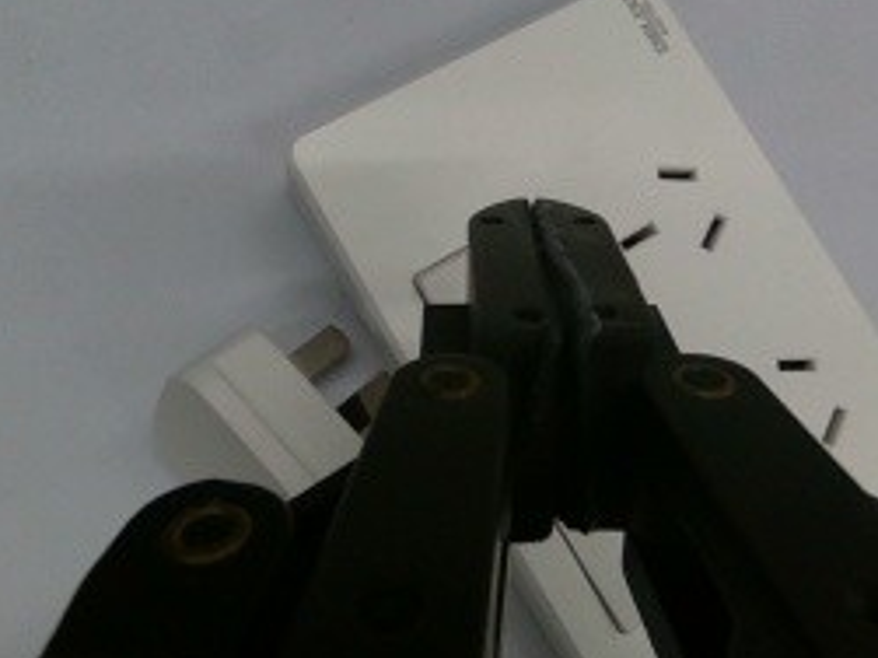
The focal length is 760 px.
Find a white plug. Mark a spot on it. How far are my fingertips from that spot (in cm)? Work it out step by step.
Where the fingertips would meet: pixel (544, 309), depth ≈ 11.4 cm
White plug: pixel (250, 428), depth ≈ 11.9 cm
Forward = object depth − fingertip depth = 11.9 − 11.4 = 0.5 cm
Right of the fingertips ≈ -4.6 cm
Down from the fingertips ≈ 1.9 cm
Total distance = √(forward² + right² + down²) = √(0.5² + (-4.6)² + 1.9²) = 5.0 cm
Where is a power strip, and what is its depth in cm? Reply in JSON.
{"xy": [585, 117], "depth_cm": 15.1}
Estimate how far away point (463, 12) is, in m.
0.178
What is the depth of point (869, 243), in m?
0.184
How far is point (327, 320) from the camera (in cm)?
16.0
